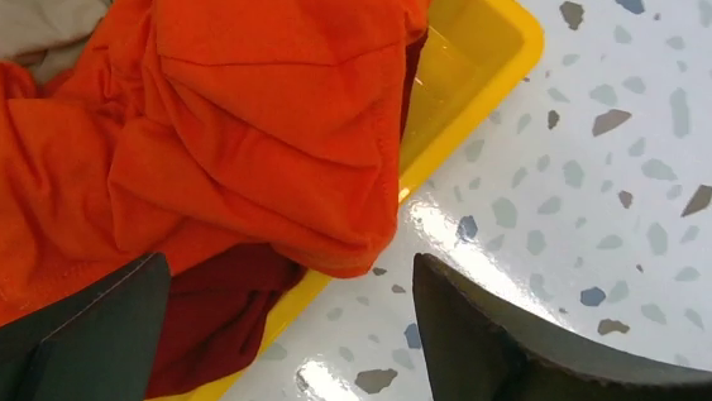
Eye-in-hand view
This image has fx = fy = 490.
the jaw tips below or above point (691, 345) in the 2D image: above
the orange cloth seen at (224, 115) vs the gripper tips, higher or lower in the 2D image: higher
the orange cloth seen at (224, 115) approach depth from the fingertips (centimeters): 8.2
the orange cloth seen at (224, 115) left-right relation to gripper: left
